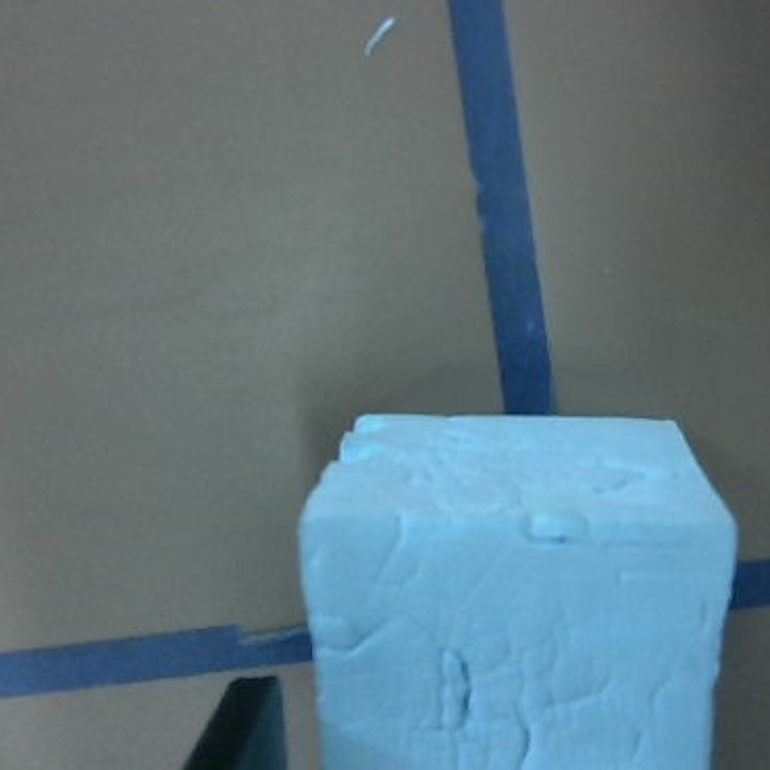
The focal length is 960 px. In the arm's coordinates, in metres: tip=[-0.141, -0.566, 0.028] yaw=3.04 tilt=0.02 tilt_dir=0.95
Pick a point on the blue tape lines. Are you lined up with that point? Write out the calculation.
Blue tape lines: pixel (488, 157)
Going straight down, the gripper lands at: (571, 693)
Error right in the image ≈ -0.012 m
Error up in the image ≈ 0.089 m
Image right, in the arm's axes = (cos(yaw), sin(yaw)) = (cos(3.04), sin(3.04)) = (-0.995, 0.101)
Image up, in the arm's axes = (-sin(yaw), cos(yaw)) = (-0.101, -0.995)
Move = error right * image right + error up * image up = -0.012 * (-0.995, 0.101) + 0.089 * (-0.101, -0.995) = (0.003, -0.090) m
Goal = tip + move = (-0.141, -0.566) + (0.003, -0.090) = (-0.138, -0.656) m
Length of the move = sqrt(0.003^2 + (-0.090)^2) = 0.090 m
Lined up (within 0.02 m)? 0.090 >= 0.02, so no
